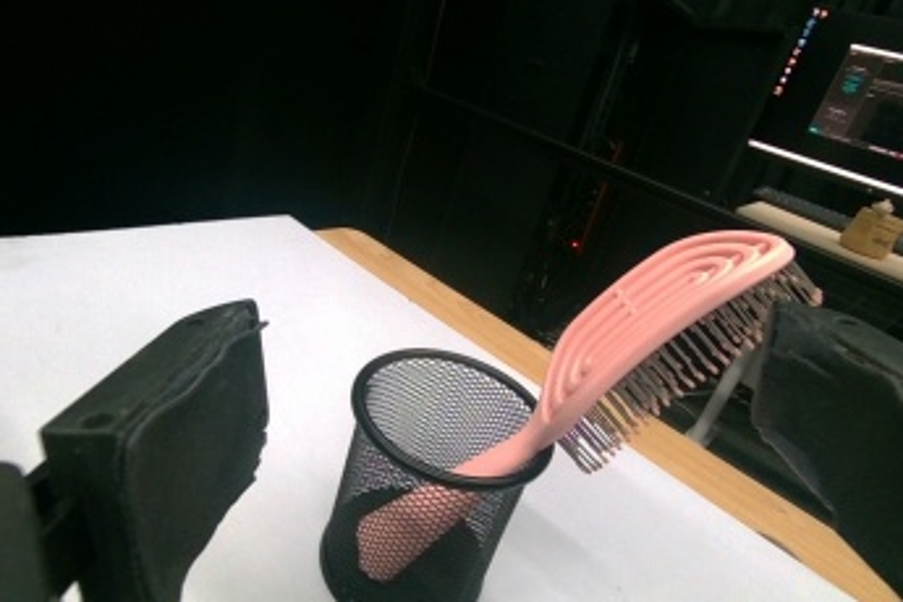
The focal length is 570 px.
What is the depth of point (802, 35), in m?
1.34
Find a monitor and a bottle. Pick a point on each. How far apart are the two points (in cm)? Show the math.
Monitor: at (888, 111), depth ~ 128.2 cm
Bottle: at (870, 236), depth ~ 105.4 cm
Offset in the image plane ~ 37.1 cm
Depth offset = 128.2 - 105.4 = 22.8 cm
Total distance = sqrt(offset in the image plane**2 + depth offset**2) = sqrt(37.1**2 + 22.8**2) = 43.5 cm
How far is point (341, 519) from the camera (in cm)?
25.4
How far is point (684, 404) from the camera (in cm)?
187.6
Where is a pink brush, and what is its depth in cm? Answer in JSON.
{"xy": [673, 320], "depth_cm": 19.5}
